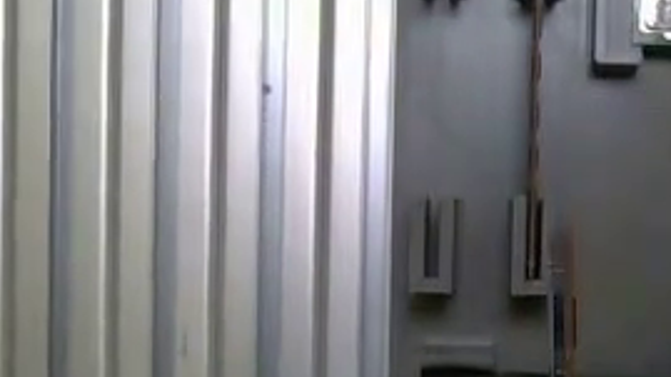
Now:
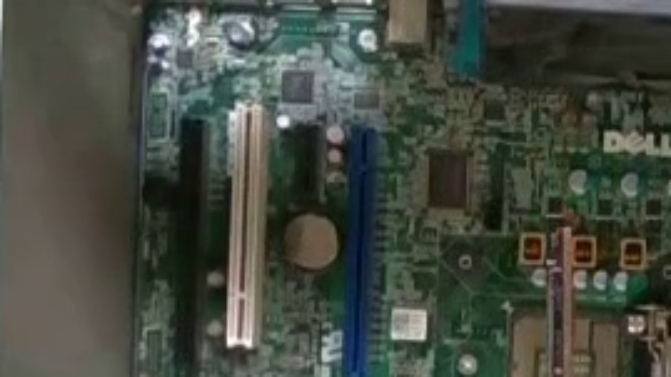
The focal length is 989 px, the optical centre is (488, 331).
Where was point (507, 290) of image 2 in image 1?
out of view
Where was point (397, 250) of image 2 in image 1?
out of view
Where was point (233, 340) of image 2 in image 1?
out of view
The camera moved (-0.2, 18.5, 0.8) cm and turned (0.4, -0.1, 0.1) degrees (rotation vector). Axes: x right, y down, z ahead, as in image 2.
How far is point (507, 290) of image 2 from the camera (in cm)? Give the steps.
Same point in image 1: out of view, so can't triangulate
Estimated depth ≈ 36.4 cm
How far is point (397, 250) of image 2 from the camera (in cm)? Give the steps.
Same point in image 1: out of view, so can't triangulate
Estimated depth ≈ 36.3 cm
